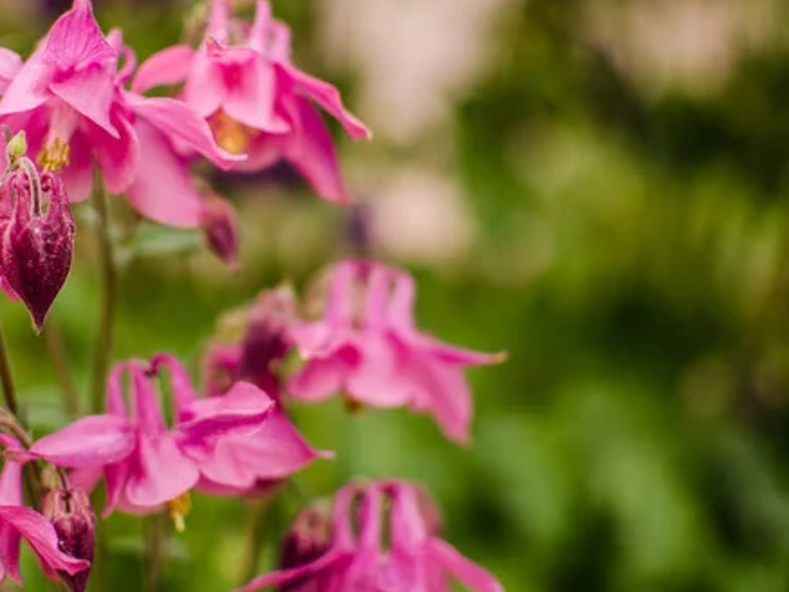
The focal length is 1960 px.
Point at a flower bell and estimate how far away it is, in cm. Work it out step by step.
Pixel: (33, 233)
Opposite edges: (20, 132), (40, 329)
Apparent size = sqrt((40 - 20)^2 + (329 - 132)^2) = 198 px
Actual size ≈ 2.7 cm
Distance = focal length * actual size / apparent size = 1960 * 2.7 / 198 = 26.7 cm
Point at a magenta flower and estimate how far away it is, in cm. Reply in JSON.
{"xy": [67, 118], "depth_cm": 29.2}
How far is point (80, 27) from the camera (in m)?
0.283
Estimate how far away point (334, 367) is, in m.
0.336
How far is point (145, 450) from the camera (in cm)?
29.7
